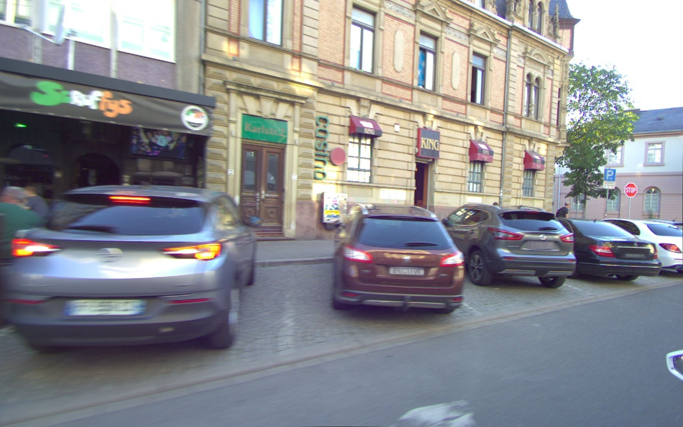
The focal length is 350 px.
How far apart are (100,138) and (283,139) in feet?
16.1

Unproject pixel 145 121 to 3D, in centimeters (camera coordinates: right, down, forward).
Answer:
(-416, -189, 732)

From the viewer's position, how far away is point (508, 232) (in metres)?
6.61

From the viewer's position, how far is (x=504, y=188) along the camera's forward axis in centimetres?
1769

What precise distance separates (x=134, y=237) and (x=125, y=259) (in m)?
0.19

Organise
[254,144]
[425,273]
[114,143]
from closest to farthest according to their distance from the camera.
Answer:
[425,273] < [114,143] < [254,144]

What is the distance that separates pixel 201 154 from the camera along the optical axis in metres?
8.88

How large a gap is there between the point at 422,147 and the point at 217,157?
26.8 ft

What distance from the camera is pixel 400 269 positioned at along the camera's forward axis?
4.26 m

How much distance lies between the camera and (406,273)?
4.32 m

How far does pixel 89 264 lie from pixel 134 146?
7.34 metres

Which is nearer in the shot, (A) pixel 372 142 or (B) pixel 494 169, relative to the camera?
(A) pixel 372 142

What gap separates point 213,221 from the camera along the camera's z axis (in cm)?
348

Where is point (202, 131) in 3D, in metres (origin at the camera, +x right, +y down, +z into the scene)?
(-3.17, -1.83, 7.88)

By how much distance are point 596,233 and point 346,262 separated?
6.66m

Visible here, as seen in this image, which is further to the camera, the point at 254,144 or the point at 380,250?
the point at 254,144

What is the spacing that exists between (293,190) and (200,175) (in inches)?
131

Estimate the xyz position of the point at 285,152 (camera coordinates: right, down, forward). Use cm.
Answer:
(-192, -199, 1141)

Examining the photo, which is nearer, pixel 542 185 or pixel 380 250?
pixel 380 250

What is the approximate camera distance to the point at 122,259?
2.77 m

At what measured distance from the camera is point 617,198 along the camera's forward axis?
119ft

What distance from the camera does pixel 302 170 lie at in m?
11.7

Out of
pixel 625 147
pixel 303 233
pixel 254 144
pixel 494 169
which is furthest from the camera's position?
pixel 625 147
